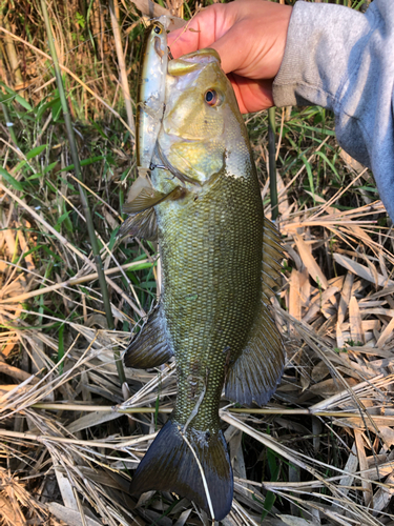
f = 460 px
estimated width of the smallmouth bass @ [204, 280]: 10.0 cm
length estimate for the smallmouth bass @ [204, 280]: 41.5 cm
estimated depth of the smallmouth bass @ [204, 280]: 40.8 cm
